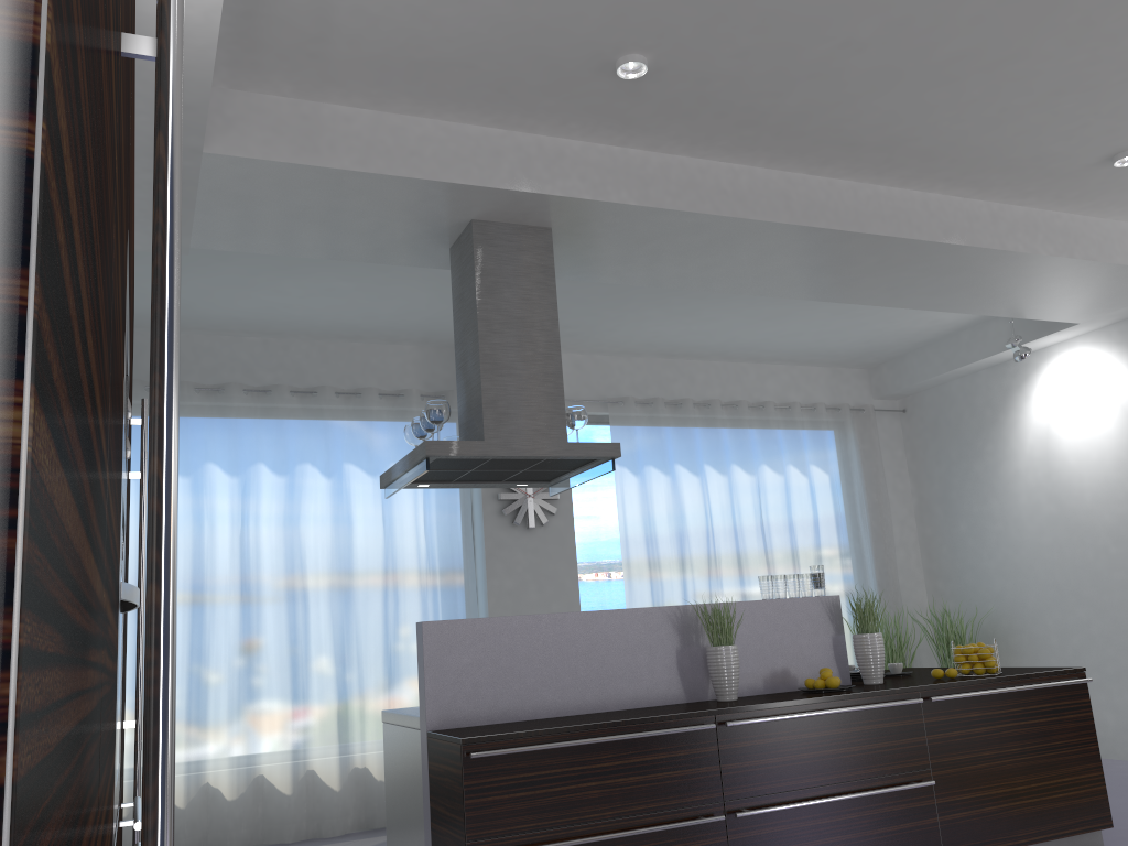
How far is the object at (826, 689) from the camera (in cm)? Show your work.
Edges: (800, 691), (852, 688)
Actual span ~ 25.0 cm
Span in the image = sqrt((852 - 800)**2 + (691 - 688)**2) = 52 px
Focal length ~ 980 px
Depth = focal length * actual span / span in the image = 980 * 25.0 / 52 = 471.2 cm
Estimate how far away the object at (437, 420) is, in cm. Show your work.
Edges: (446, 399), (432, 438)
Actual span ~ 19.4 cm
Span in the image = sqrt((446 - 432)**2 + (438 - 399)**2) = 41 px
Depth = focal length * actual span / span in the image = 980 * 19.4 / 41 = 463.7 cm
